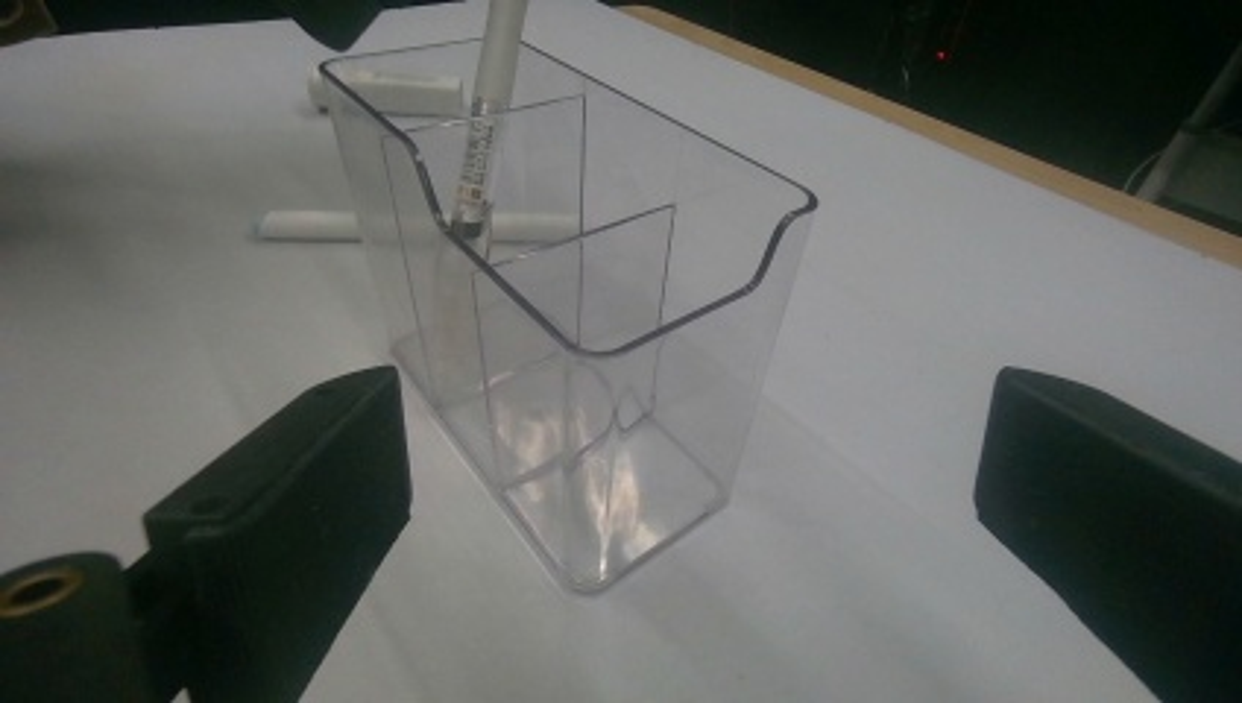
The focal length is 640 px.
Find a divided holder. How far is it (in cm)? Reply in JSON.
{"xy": [563, 300], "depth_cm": 15.8}
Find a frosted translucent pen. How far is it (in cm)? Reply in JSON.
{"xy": [473, 197], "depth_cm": 18.5}
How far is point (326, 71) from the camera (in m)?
0.17
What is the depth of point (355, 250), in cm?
28.3
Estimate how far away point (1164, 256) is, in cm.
33.2
